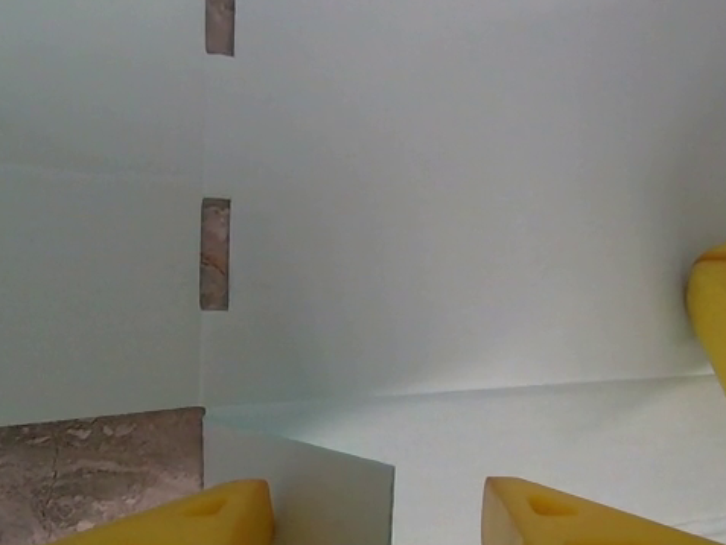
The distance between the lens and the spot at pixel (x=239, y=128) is 11 cm.
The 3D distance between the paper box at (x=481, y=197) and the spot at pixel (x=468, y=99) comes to 2 cm.
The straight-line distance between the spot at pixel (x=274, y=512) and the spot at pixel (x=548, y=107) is 10 cm.
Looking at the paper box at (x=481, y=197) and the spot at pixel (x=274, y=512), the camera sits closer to the spot at pixel (x=274, y=512).
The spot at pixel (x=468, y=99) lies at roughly 12 cm from the camera.
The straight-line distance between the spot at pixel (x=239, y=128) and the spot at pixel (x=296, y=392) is 5 cm.
